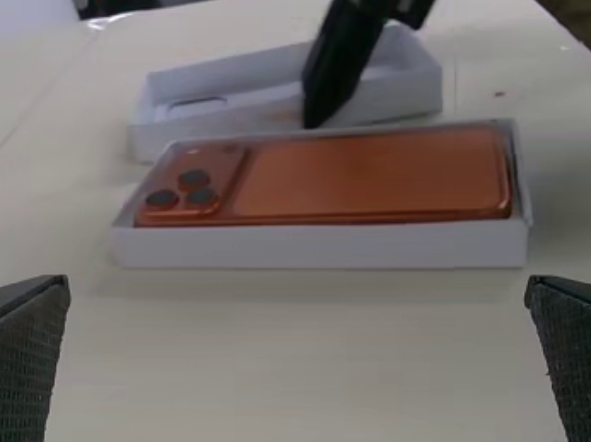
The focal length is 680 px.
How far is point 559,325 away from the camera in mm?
94

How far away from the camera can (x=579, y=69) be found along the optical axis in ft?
1.35

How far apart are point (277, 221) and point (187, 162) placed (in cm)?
7.8

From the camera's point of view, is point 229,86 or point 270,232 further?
point 229,86

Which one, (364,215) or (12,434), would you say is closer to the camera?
(12,434)

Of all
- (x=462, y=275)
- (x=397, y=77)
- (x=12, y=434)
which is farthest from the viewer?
(x=397, y=77)

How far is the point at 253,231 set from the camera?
0.902 ft

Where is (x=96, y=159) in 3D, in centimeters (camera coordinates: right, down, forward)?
(-12.0, -3.7, 40.1)

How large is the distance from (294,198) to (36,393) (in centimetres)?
20.7

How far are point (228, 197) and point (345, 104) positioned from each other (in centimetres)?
11.4

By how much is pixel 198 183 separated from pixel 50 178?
5.16 inches

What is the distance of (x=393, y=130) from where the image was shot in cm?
32.9

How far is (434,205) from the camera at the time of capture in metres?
0.27

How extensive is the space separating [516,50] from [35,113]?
0.34 metres

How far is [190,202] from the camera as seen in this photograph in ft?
0.96

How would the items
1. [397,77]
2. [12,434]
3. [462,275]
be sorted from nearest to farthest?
[12,434] < [462,275] < [397,77]

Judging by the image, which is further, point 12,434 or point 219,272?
point 219,272

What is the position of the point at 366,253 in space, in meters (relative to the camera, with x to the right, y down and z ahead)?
(0.027, 0.013, 0.268)

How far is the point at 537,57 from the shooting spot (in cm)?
43.7

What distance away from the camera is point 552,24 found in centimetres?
48.6

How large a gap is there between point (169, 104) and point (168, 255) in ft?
0.64

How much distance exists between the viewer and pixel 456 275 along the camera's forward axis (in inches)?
10.19

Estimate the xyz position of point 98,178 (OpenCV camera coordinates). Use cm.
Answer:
(-11.3, -2.4, 37.9)
